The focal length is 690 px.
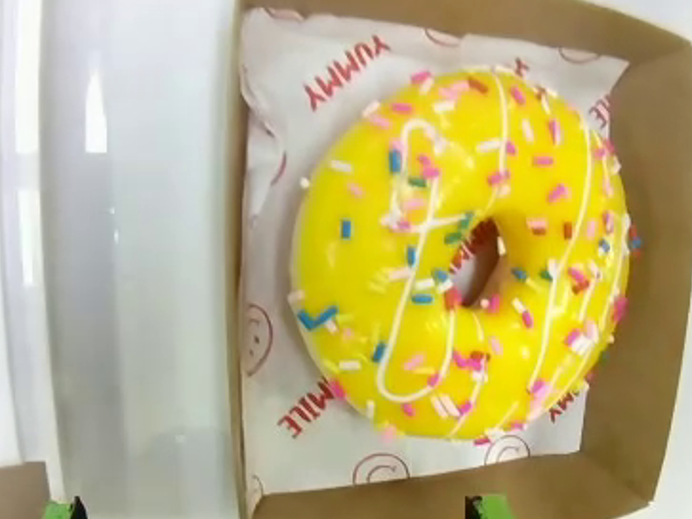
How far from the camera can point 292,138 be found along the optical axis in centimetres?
16.8

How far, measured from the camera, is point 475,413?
0.526ft

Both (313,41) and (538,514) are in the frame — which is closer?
(313,41)

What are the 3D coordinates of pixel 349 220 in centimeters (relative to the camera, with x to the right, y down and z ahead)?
(0.1, -0.8, 14.4)

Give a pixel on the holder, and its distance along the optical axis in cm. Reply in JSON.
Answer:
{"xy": [658, 319], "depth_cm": 18.8}

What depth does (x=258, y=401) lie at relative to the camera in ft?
0.573

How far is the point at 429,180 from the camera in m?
0.143

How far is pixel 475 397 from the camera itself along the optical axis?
15.8cm

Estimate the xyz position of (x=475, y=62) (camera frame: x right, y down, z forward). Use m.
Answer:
(0.035, -0.053, 0.178)

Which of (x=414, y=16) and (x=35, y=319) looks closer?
(x=35, y=319)

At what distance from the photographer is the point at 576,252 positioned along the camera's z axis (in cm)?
15.9

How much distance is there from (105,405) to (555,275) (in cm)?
11.4

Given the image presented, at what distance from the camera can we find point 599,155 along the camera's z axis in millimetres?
160

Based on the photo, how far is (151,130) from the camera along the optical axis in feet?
0.519

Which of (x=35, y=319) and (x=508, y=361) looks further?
(x=508, y=361)

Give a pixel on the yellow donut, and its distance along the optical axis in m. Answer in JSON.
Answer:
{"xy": [380, 271], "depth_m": 0.144}

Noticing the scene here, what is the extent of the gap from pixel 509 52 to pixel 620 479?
5.24 inches

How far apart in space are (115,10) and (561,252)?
0.120 meters
